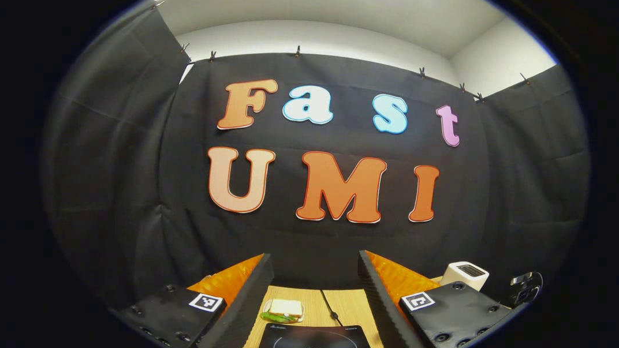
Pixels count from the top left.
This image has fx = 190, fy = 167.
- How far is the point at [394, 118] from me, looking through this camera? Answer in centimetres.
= 77.1
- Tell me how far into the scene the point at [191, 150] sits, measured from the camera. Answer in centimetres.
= 74.0
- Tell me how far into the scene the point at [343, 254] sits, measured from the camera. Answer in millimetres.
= 711
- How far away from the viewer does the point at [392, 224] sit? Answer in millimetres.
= 713
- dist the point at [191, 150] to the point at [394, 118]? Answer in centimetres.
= 97.7
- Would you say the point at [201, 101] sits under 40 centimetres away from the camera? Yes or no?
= no
